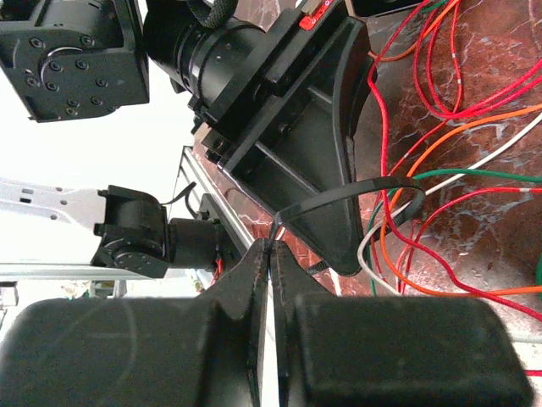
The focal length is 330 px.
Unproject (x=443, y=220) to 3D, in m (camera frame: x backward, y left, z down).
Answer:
(-0.169, -0.087, 0.007)

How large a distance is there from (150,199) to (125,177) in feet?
1.07

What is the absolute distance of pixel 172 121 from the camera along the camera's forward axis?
638 millimetres

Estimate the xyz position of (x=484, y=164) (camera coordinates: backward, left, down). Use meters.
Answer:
(-0.154, -0.099, -0.020)

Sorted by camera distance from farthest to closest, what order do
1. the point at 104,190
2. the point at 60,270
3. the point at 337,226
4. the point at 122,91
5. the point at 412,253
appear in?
the point at 60,270
the point at 104,190
the point at 122,91
the point at 412,253
the point at 337,226

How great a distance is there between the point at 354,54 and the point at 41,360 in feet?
0.54

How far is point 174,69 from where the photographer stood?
0.21 meters

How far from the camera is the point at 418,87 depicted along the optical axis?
0.19 metres

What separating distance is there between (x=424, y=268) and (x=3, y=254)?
0.73 m

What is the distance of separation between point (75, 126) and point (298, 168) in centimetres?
55.8

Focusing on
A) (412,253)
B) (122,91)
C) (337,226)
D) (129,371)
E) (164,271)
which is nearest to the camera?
(129,371)

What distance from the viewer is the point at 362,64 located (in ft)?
0.56

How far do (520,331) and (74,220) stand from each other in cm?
33.7

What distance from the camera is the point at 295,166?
6.62 inches

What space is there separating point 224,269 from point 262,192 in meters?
0.23

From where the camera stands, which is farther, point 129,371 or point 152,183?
point 152,183

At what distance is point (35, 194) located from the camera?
0.985 ft

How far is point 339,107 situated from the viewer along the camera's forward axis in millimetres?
155

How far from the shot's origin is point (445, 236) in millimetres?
166

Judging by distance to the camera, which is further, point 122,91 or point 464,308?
point 122,91

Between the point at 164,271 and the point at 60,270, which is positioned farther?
the point at 60,270

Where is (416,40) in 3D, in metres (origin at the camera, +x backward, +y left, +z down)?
(-0.196, -0.085, -0.099)

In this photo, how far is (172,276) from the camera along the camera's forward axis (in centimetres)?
61.5
